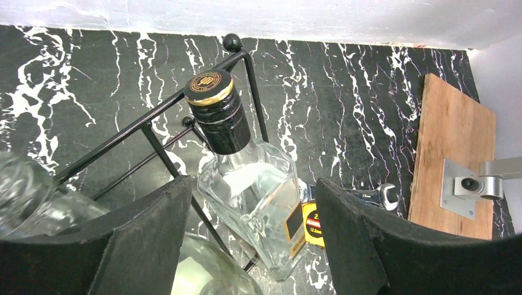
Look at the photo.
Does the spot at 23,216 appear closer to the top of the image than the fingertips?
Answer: no
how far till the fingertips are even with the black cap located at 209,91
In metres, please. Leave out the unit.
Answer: 0.031
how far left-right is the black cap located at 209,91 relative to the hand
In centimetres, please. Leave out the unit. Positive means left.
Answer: 2.2
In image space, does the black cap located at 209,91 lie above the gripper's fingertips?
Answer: yes
